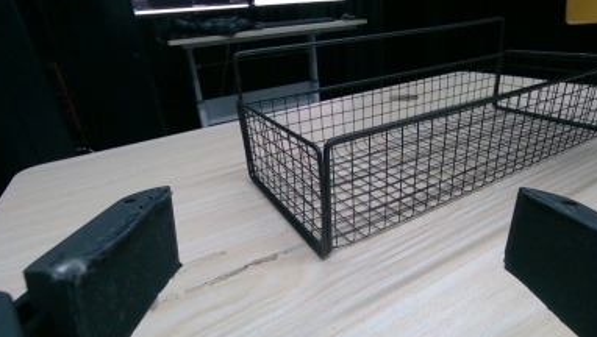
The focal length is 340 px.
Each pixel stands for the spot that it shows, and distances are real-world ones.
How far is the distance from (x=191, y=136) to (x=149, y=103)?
1.71 meters

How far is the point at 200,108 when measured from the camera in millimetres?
2051

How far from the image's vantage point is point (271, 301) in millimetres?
191

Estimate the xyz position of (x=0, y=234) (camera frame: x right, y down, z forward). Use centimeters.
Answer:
(-25.2, 5.6, 29.4)

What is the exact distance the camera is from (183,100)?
2137 millimetres

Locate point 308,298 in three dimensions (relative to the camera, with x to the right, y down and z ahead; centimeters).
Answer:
(0.6, 7.4, 19.1)

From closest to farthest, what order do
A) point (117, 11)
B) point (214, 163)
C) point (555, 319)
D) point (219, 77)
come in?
point (555, 319) < point (214, 163) < point (117, 11) < point (219, 77)

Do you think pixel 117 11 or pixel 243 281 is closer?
pixel 243 281

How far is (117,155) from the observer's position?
0.45m

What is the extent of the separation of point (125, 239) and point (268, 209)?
0.22 meters

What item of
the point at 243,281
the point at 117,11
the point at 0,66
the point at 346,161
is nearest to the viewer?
the point at 243,281

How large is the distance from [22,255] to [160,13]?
2.03 meters

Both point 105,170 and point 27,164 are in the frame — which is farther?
point 27,164

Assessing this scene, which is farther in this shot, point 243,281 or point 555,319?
point 243,281

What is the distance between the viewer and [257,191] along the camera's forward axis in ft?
1.04

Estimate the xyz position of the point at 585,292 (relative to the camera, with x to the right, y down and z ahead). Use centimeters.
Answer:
(5.3, 2.3, 6.0)

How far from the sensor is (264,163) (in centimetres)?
37.7

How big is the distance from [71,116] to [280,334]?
1.97 metres

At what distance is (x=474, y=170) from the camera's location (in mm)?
308

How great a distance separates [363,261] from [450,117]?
1.017ft

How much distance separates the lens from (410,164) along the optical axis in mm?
330

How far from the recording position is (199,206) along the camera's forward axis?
0.989ft
